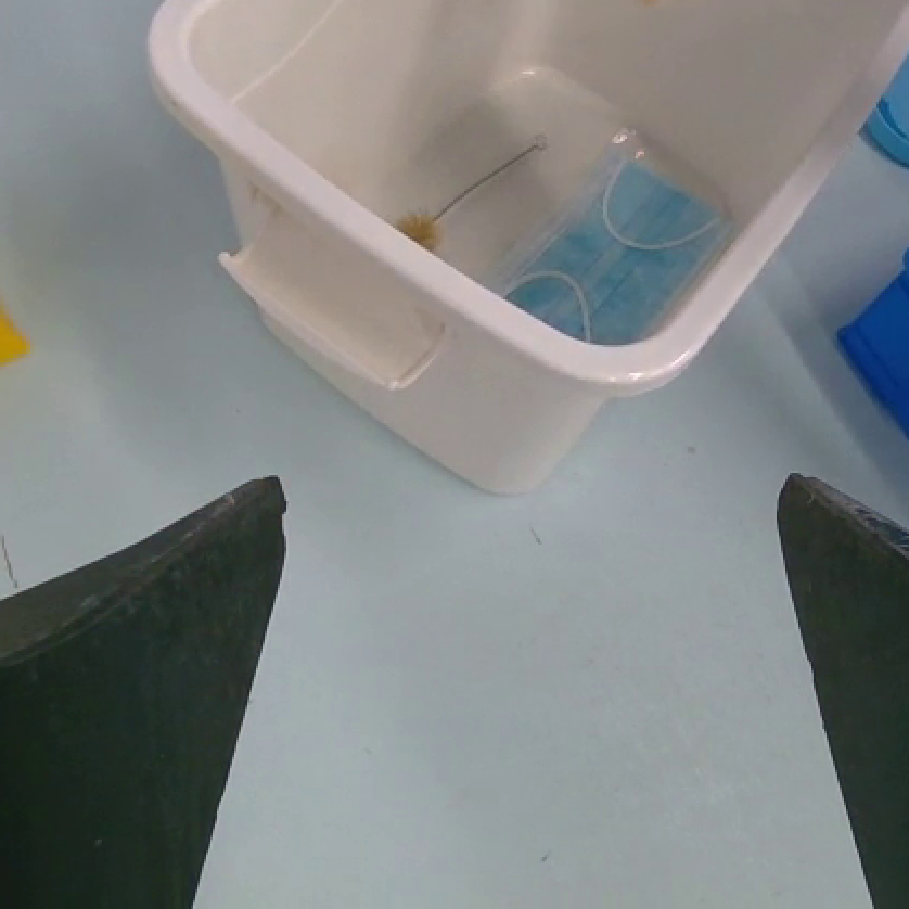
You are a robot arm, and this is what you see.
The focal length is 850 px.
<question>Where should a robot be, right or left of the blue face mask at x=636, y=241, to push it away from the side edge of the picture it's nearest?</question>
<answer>Right</answer>
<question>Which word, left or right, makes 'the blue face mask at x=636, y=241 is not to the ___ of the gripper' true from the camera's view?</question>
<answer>Left</answer>
